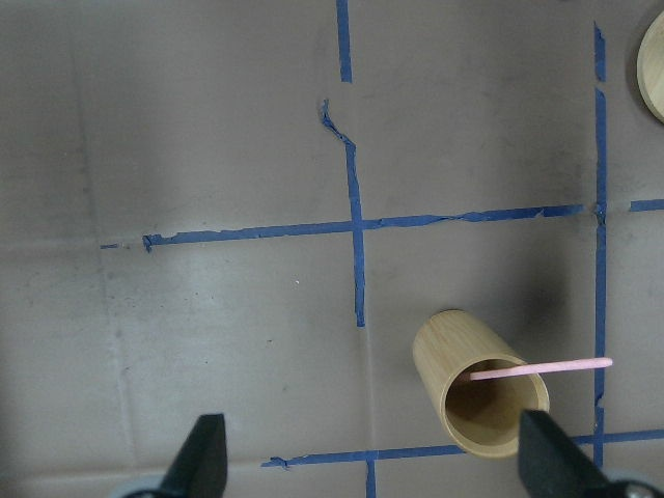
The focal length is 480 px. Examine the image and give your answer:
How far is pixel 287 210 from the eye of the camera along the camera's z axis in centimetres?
45.9

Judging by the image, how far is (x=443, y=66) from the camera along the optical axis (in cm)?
44.2

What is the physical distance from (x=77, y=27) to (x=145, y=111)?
96 millimetres

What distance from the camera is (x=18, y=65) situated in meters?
0.44

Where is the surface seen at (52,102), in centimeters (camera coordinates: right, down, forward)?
(-26.7, -13.4, 44.5)

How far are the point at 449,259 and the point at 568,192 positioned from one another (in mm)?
129

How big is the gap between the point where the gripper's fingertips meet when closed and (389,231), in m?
0.31

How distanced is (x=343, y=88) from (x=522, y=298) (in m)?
0.27

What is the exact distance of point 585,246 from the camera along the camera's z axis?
46.5 centimetres

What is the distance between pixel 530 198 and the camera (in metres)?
0.46

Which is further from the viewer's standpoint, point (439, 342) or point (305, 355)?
point (305, 355)

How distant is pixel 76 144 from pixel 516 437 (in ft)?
1.51

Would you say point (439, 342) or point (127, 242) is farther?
point (127, 242)

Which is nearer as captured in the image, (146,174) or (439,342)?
(439,342)

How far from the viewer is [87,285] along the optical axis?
1.539 ft

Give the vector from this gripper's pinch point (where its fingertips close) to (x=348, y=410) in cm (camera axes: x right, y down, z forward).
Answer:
(-0.1, 10.7, 32.8)

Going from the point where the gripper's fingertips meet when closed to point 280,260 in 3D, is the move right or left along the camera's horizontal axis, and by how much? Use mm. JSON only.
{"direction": "left", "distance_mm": 67}

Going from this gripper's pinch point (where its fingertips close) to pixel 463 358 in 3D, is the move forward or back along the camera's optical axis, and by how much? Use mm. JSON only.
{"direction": "forward", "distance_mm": 202}

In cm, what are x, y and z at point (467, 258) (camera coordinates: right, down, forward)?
(12.6, 1.3, 46.6)

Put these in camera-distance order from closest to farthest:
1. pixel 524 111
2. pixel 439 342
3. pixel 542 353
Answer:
1. pixel 439 342
2. pixel 524 111
3. pixel 542 353

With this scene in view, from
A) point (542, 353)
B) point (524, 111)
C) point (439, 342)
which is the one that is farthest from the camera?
point (542, 353)

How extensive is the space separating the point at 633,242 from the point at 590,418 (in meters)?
0.18

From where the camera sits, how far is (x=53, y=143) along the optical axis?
45.1 centimetres

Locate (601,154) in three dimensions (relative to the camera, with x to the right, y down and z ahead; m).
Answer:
(0.249, -0.087, 0.453)

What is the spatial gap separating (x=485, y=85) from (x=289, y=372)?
0.34m

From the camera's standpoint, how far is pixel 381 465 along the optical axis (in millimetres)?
496

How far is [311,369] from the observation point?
0.48 metres
